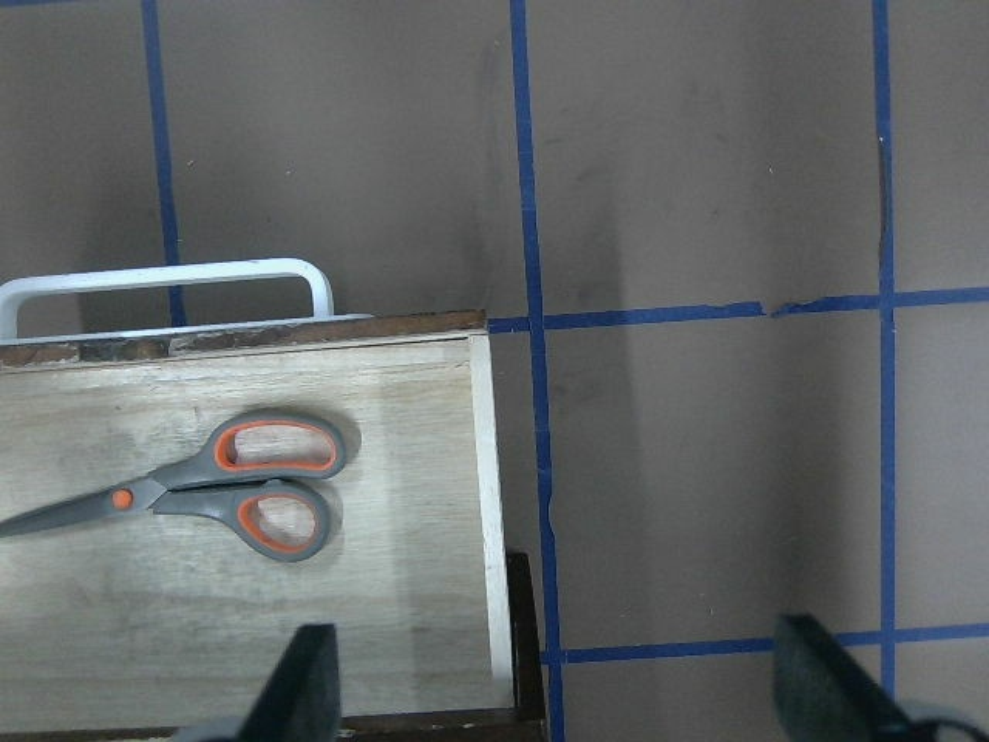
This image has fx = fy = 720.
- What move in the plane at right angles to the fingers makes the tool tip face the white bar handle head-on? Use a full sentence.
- Depth aside, aligning with the white bar handle needs a move of 0.247 meters to the left and 0.077 meters up.
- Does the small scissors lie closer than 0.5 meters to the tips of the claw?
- yes
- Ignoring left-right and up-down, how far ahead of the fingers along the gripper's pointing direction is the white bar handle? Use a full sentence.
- The forward offset of the white bar handle from the gripper's fingertips along the tool axis is 0.192 meters.
